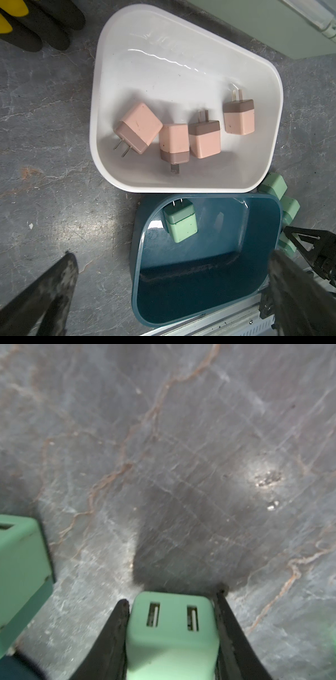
- Would you say the mint green plug at pixel 172,638 or point 269,609 is farther from the camera?
Options: point 269,609 | the mint green plug at pixel 172,638
- point 269,609
- I want to know how far point 77,410 is from the camera.
Options: 43 mm | 73 mm
- 73 mm
- farther from camera: point 116,639 than point 17,513?
Options: No | Yes
- No
- Depth of point 277,571 from the viewer?
Options: 93 mm | 196 mm
- 93 mm
